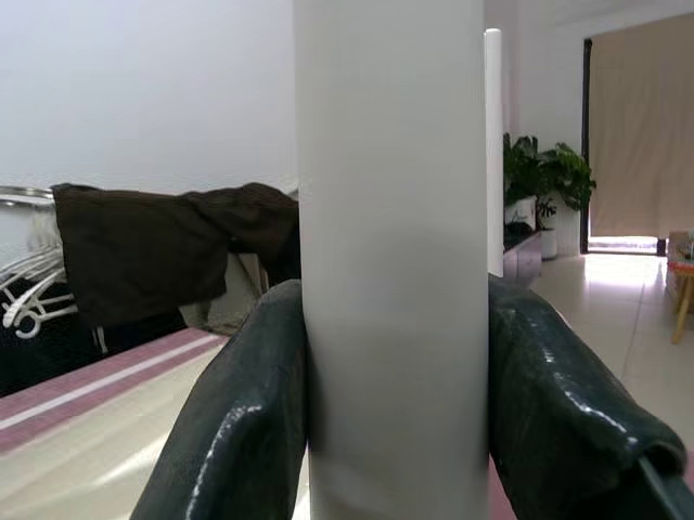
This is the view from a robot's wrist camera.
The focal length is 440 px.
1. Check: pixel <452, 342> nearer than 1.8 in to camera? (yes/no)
no
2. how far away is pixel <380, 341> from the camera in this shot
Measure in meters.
I'd estimate 0.068 m.
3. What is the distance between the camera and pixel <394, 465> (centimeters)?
It's about 7.0 cm away.
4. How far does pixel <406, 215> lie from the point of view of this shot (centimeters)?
About 6.6 cm.
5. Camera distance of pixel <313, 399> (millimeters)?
74 mm.
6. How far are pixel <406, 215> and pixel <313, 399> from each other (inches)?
Somewhere around 1.4 in.
